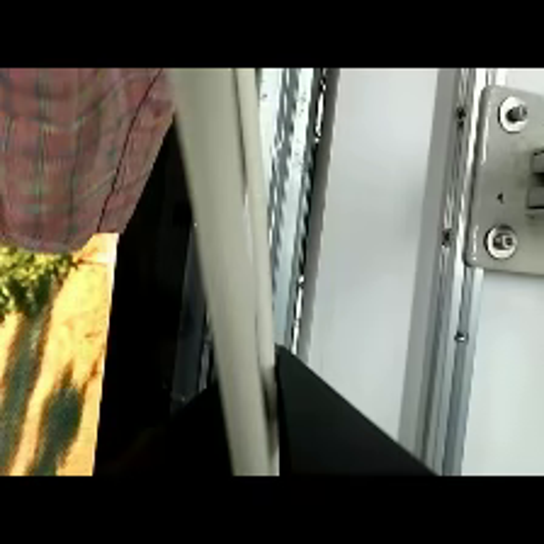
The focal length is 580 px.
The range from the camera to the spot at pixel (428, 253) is 32.4 cm.
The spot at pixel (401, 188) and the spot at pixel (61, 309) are 18.5 cm apart.
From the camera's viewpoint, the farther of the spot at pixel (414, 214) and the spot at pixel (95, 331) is the spot at pixel (414, 214).
